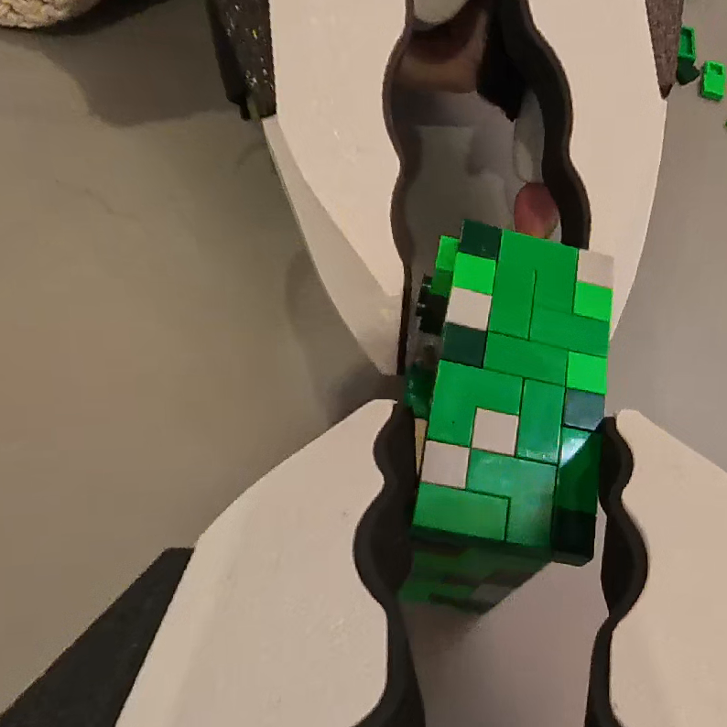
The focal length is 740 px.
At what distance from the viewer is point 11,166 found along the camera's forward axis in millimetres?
231

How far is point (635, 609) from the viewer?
0.076m

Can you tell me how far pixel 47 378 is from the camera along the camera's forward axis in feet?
0.662

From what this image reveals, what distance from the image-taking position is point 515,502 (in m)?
0.121

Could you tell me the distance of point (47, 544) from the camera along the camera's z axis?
7.16 inches
